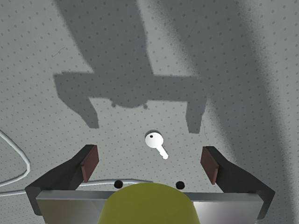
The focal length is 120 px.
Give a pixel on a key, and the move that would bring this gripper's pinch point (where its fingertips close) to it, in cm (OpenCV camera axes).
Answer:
(156,142), offset (0.8, -0.5, 2.5)

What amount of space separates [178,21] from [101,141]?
0.16 metres

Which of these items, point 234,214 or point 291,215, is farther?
point 291,215

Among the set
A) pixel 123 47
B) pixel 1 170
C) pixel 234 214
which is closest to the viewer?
pixel 234 214

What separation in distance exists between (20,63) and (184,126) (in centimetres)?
19.3

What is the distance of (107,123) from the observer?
0.15 meters

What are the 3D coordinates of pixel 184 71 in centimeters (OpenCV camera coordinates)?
(3.6, -4.2, 12.8)

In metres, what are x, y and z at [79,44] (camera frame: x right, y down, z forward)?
(-0.069, -0.067, 0.124)

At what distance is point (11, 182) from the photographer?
0.19 metres

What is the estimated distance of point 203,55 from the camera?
12.2 cm

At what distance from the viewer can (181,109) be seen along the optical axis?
142 millimetres

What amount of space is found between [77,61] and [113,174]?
153 mm

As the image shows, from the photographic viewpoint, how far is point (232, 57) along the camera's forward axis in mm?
122

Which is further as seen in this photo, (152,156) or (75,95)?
(152,156)

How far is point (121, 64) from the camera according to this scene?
0.13 m

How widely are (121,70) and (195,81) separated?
79mm

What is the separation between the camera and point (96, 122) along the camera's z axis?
0.15 metres

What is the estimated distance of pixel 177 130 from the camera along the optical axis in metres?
0.15
